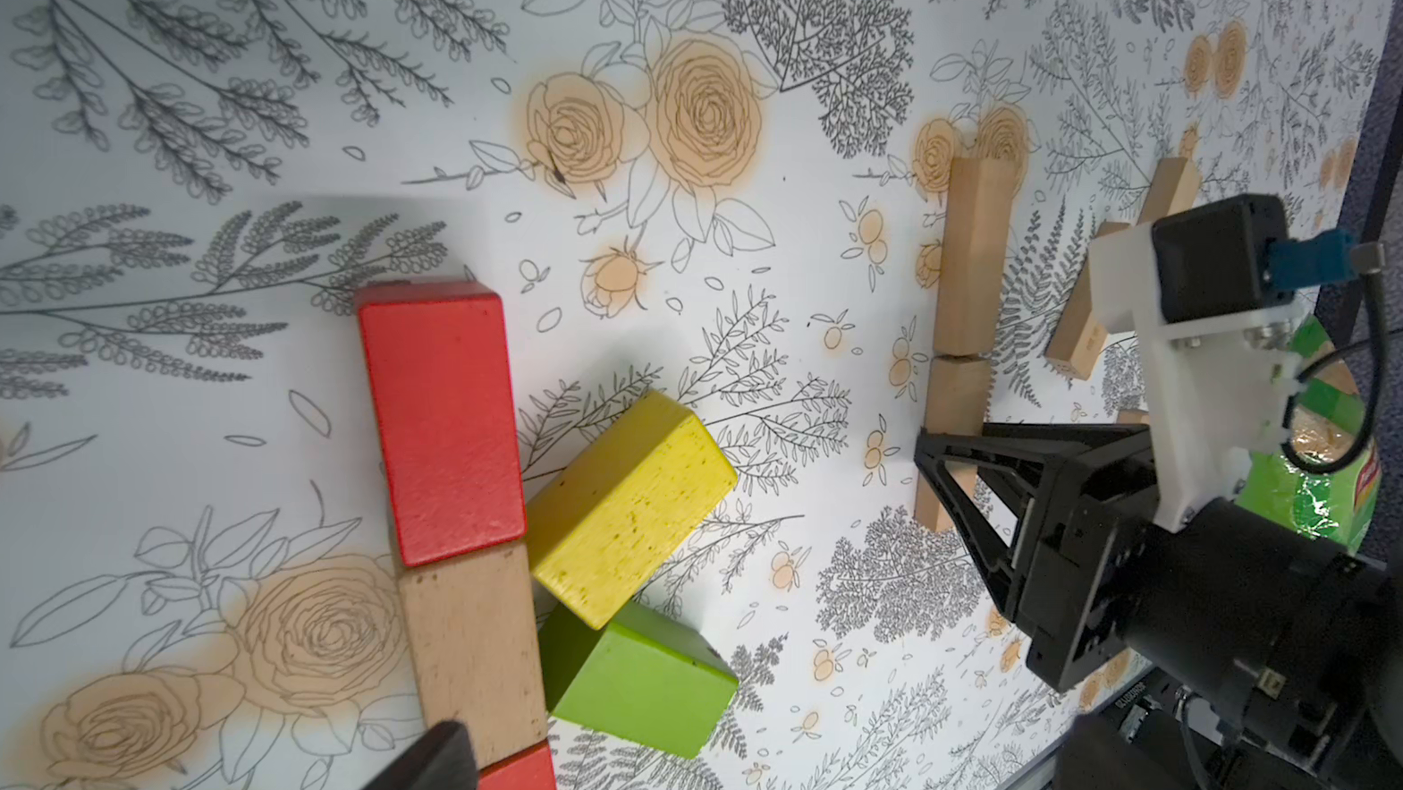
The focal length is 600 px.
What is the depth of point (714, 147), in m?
0.19
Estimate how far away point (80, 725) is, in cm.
13.6
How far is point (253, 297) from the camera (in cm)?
13.5
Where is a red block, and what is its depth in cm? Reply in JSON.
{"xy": [429, 325], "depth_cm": 13.1}
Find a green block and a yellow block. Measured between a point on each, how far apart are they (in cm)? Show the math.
Green block: pixel (638, 679), depth ≈ 18.3 cm
Yellow block: pixel (632, 496), depth ≈ 16.7 cm
Offset across the image ≈ 5.4 cm
Depth offset = 18.3 - 16.7 = 1.6 cm
Total distance = sqrt(offset across the image^2 + depth offset^2) = sqrt(5.4^2 + 1.6^2) = 5.6 cm
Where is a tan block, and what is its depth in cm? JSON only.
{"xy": [471, 593], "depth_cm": 14.9}
